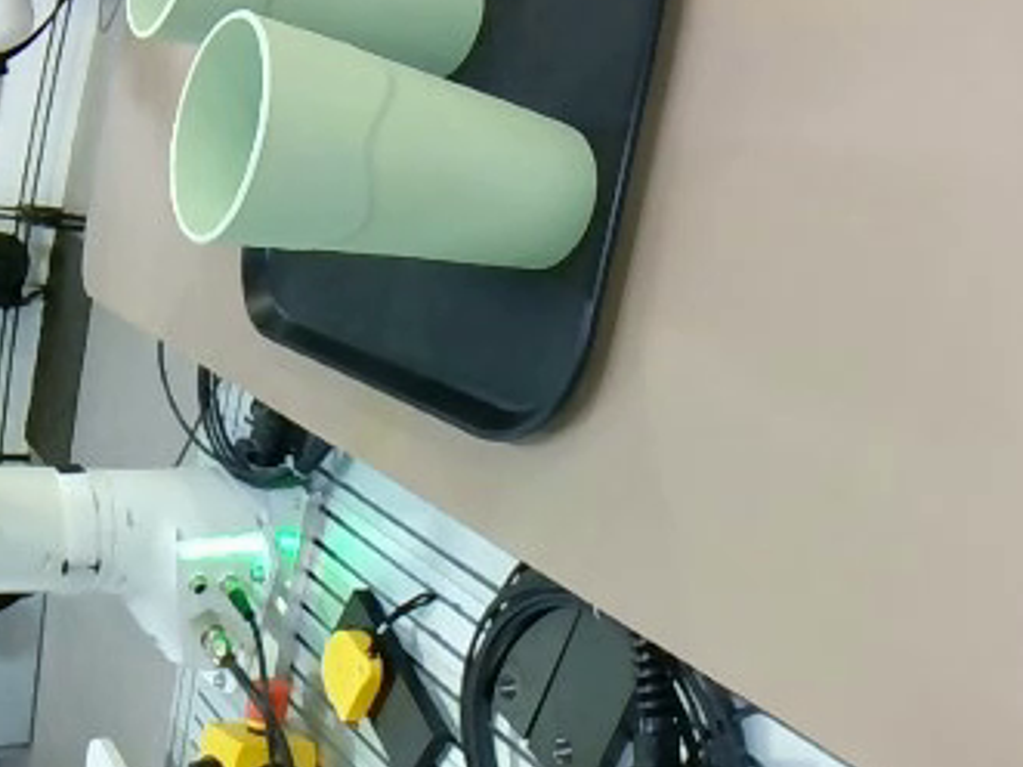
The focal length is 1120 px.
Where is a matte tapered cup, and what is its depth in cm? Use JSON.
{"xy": [322, 146], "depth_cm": 37.0}
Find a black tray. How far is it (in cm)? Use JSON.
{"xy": [480, 347], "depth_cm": 52.3}
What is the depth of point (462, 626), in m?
0.777
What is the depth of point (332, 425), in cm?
63.6
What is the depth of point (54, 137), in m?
3.915
